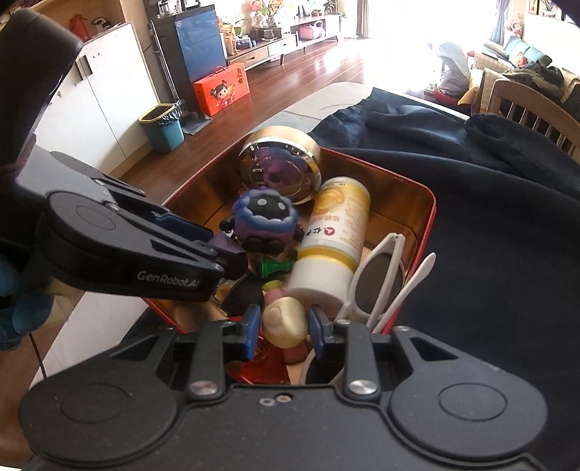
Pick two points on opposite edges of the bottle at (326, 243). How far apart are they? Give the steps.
Real span ~ 4.4 cm
Endpoints: (304, 236), (361, 254)
Span in the image = sqrt((361 - 304)**2 + (254 - 236)**2) = 60 px
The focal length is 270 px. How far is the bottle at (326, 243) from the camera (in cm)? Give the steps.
Distance from the camera = focal length * real span / span in the image = 270 * 4.4 / 60 = 19.8 cm
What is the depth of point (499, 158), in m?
0.28
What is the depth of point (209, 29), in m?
1.51
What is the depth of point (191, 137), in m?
1.74
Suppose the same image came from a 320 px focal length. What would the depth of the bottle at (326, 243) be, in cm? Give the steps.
Distance from the camera = focal length * real span / span in the image = 320 * 4.4 / 60 = 23.5 cm
